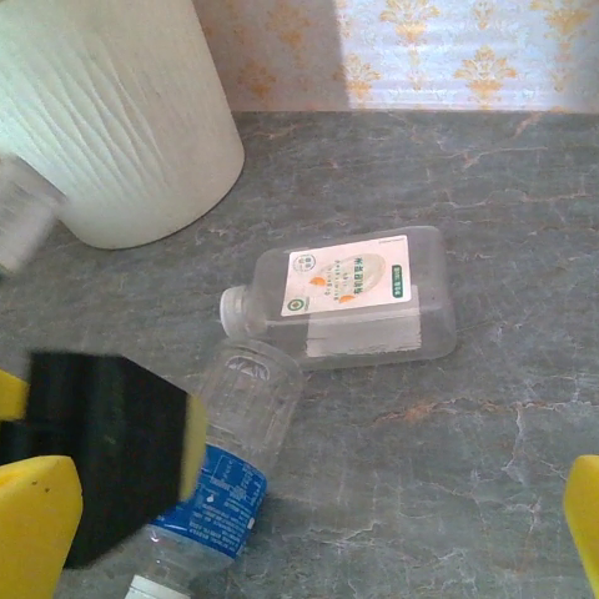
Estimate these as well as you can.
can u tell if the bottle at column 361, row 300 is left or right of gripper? Right.
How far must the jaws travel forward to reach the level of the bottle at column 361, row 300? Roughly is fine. Around 21 cm.
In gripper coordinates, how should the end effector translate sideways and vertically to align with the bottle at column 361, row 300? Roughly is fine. Right 3 cm, down 7 cm.
